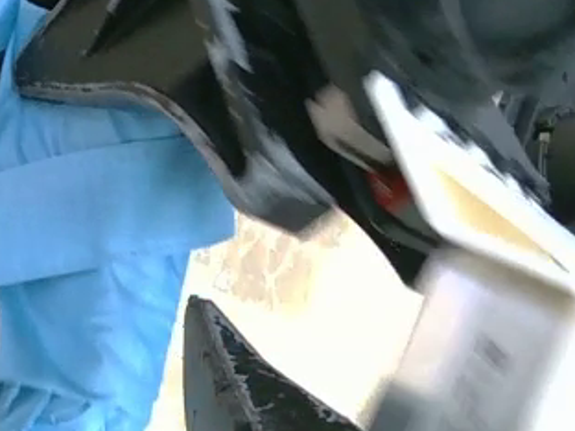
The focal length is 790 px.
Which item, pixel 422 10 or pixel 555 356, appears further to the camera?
pixel 422 10

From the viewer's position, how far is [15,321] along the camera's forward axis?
0.641ft

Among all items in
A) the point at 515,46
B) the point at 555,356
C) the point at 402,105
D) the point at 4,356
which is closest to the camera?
the point at 555,356

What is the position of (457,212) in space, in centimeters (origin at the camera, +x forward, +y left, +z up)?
(13.2, -2.6, 0.1)

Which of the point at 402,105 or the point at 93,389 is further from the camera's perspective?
the point at 93,389

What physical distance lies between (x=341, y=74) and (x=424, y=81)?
18mm

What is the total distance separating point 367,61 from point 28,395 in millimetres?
122

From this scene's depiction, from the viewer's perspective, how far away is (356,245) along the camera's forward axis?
0.36m

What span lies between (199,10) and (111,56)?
45 millimetres

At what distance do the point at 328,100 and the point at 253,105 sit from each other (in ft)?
0.05

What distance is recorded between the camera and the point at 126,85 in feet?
0.57

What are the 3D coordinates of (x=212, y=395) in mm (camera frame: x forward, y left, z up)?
(99, 10, -22)

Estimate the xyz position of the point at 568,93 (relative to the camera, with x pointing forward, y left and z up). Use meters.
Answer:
(0.480, -0.154, 0.070)

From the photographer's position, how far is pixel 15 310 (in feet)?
0.64

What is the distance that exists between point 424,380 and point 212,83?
69 mm

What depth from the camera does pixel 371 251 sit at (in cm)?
36.8

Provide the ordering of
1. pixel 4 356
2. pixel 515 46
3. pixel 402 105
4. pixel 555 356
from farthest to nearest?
pixel 4 356 > pixel 515 46 > pixel 402 105 > pixel 555 356

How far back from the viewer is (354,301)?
1.186 ft

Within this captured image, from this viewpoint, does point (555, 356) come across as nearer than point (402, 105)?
Yes

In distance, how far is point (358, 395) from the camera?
366mm

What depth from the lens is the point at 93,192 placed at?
0.651ft

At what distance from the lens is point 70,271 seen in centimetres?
19.6

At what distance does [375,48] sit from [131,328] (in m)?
0.10
